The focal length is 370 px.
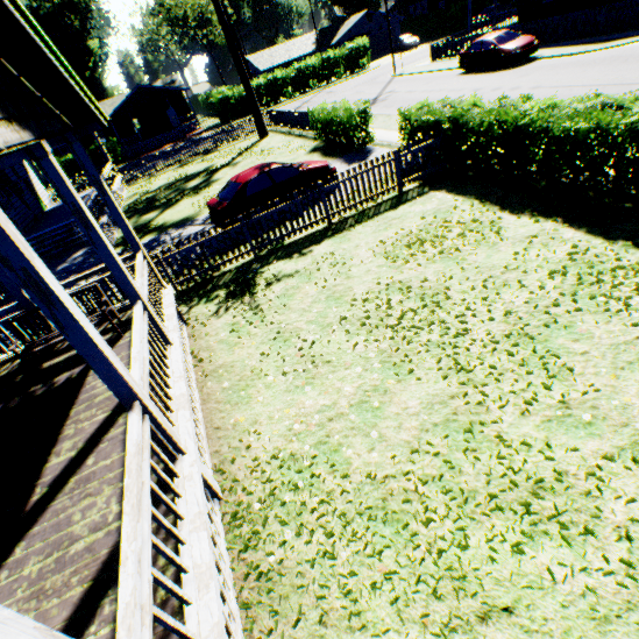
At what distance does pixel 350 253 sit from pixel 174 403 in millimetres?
6088

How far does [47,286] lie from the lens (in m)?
2.98

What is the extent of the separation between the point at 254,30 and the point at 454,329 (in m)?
94.9

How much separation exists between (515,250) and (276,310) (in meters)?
5.12

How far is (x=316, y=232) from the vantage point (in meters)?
11.3

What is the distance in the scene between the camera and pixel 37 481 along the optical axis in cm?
476

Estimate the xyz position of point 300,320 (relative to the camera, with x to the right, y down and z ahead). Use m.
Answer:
(-0.42, 0.03, 7.86)

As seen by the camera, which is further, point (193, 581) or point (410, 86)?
point (410, 86)

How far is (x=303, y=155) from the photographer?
19.8 metres

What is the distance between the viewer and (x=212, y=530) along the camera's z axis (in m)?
4.30

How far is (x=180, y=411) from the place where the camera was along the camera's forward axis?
4987 millimetres

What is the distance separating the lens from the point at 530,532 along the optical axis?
3798 millimetres

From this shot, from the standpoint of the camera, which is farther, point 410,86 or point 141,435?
point 410,86

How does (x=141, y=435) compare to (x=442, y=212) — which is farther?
(x=442, y=212)

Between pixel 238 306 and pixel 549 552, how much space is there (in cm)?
726

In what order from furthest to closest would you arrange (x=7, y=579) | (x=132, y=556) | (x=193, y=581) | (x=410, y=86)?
(x=410, y=86) > (x=7, y=579) > (x=193, y=581) > (x=132, y=556)

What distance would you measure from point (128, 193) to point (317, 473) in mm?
27232

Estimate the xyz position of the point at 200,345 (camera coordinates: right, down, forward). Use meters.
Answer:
(-2.67, 0.58, 8.14)

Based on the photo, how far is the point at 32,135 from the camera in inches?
166

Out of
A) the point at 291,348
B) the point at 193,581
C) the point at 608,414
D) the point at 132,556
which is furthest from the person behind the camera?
the point at 291,348

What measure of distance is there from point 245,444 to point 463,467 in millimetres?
3079

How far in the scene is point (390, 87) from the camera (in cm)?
2936

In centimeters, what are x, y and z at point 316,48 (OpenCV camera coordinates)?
(-72, -4044, 5587)
